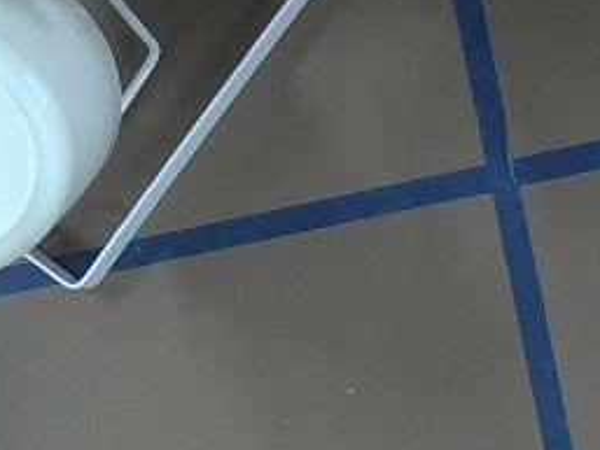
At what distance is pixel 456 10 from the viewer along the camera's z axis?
0.38 metres

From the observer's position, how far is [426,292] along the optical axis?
37.7cm

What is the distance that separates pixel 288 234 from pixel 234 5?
82 mm

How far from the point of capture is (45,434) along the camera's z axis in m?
0.40

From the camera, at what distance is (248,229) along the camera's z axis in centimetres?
38.9

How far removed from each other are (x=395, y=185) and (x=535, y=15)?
0.08 metres

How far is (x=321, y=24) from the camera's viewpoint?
38.8 centimetres

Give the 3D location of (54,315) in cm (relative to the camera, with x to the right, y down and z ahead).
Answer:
(-8.7, 3.3, 39.9)

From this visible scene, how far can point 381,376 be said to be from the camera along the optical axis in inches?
14.89

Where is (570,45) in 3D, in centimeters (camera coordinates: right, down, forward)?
(9.3, -6.2, 37.3)

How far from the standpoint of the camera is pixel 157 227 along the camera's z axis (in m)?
0.39

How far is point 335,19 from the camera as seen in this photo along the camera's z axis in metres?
0.39

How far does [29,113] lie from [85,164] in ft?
0.09

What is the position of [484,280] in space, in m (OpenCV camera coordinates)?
(0.064, 0.019, 0.374)

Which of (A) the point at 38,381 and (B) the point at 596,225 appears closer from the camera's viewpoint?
(B) the point at 596,225

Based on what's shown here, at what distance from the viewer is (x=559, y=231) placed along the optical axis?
0.37 m

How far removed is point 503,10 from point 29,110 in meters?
0.19

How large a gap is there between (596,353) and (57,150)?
0.676 ft

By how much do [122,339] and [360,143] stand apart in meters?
0.11
